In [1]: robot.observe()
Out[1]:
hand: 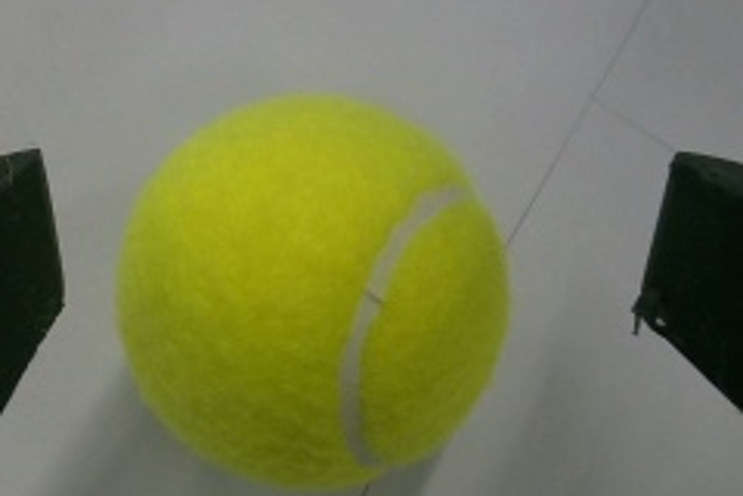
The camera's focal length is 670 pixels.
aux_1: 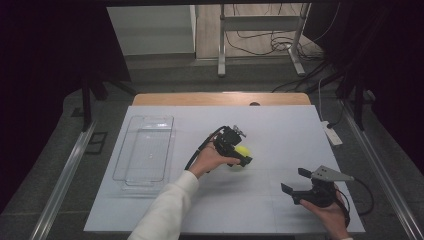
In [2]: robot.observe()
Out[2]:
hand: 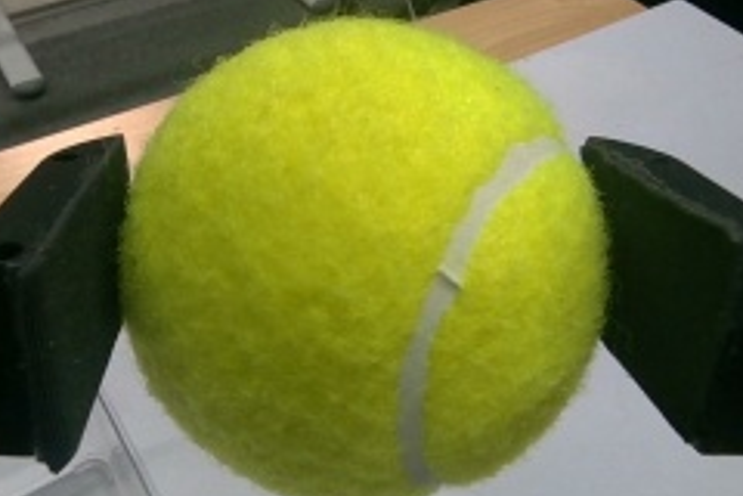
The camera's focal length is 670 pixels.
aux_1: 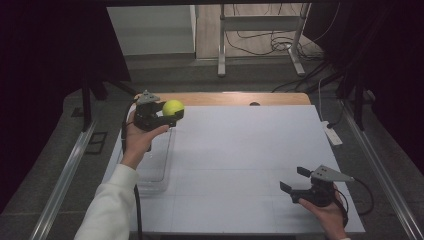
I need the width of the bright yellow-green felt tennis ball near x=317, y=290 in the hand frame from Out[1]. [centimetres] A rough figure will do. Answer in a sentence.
Width-wise, the bright yellow-green felt tennis ball near x=317, y=290 in the hand frame from Out[1] comes in at 6 centimetres.
